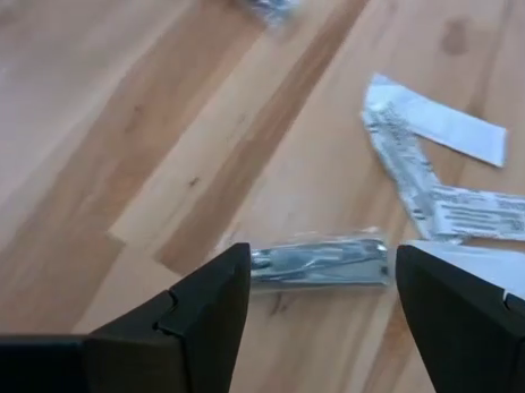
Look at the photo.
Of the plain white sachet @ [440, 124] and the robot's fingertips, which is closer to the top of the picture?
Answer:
the plain white sachet @ [440, 124]
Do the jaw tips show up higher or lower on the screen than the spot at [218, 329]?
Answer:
higher
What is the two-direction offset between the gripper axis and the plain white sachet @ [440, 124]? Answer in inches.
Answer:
right 3.1 inches, up 1.0 inches
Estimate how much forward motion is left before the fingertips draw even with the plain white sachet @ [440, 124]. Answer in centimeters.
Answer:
12.6 centimeters
